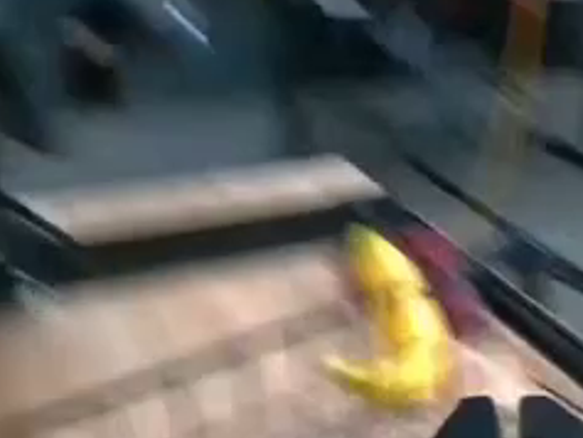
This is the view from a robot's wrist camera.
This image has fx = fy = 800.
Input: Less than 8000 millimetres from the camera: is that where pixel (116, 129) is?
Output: Yes
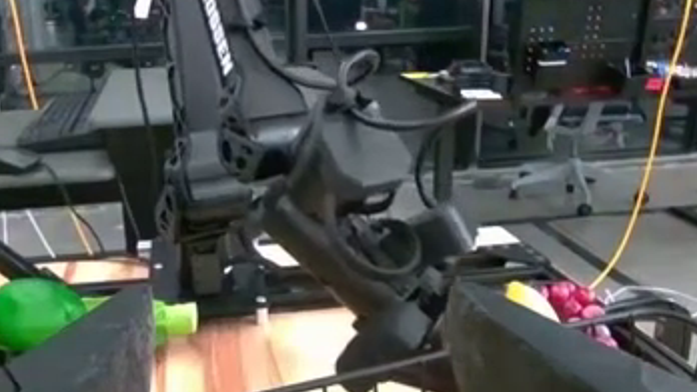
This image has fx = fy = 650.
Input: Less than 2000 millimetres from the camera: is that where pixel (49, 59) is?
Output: No
